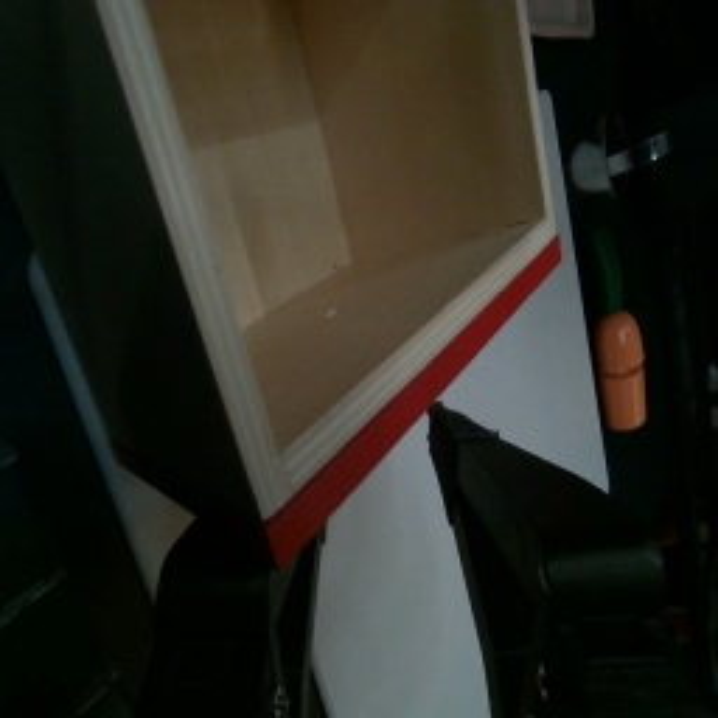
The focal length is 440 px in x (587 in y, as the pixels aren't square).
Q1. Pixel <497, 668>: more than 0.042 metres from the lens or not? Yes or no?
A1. Yes

